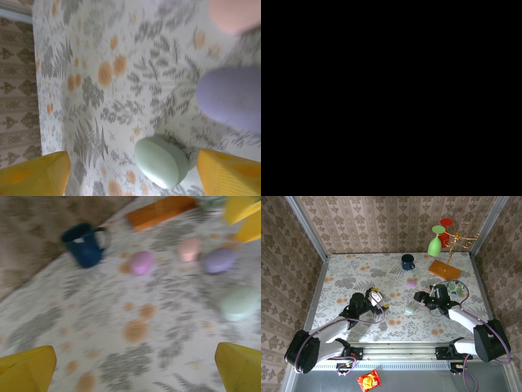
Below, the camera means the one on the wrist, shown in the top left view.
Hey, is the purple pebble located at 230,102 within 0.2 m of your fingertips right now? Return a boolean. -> True
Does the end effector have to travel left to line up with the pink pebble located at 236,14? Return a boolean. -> False
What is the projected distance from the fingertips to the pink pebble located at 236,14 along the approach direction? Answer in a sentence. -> Counting only the direction the gripper points, the pink pebble located at 236,14 is ahead of the jaw tips by 4.5 cm.
